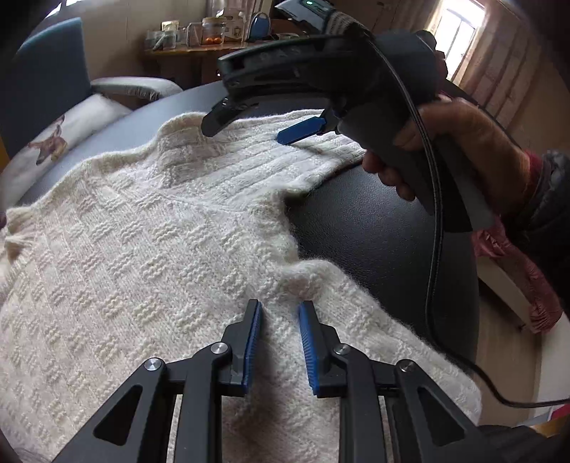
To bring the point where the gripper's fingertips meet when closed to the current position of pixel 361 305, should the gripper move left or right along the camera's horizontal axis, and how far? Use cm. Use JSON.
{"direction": "right", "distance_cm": 5.2}

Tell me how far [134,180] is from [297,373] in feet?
0.63

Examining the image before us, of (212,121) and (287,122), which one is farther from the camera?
(287,122)

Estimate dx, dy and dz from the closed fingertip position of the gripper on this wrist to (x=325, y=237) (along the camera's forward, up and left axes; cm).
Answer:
(3.0, 4.2, -3.3)

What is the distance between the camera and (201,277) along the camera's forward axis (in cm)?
12.4

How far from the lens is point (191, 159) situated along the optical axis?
17.4 centimetres

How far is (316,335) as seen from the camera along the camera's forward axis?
0.291 feet

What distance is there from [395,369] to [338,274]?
0.264ft

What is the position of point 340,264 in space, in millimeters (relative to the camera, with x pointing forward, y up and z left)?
(149, -13, -42)

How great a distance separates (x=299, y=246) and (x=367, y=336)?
76 millimetres

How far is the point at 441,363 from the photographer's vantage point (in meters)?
0.11

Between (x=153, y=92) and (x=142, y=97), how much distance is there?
57 mm

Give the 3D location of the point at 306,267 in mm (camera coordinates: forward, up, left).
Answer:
(134, -13, -16)

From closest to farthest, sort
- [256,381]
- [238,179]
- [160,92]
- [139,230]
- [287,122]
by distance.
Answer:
[256,381] → [139,230] → [238,179] → [287,122] → [160,92]

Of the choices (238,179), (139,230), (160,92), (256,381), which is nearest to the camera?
(256,381)

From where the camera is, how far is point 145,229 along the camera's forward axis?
13.3 centimetres

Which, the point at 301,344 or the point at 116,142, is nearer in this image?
the point at 301,344

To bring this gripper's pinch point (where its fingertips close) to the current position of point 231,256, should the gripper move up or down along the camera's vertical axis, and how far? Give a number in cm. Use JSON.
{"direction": "up", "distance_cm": 2.9}

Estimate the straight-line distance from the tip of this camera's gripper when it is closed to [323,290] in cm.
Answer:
2.8

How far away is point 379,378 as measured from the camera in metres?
0.06

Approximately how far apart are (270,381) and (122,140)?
29.8 cm

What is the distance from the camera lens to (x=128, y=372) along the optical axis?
0.09m

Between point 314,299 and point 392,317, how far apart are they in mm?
59

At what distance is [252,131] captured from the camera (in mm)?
221

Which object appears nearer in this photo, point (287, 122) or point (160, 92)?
point (287, 122)

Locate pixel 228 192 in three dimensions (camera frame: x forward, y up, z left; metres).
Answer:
(0.165, 0.042, 0.041)

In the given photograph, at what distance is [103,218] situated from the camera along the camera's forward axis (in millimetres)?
128
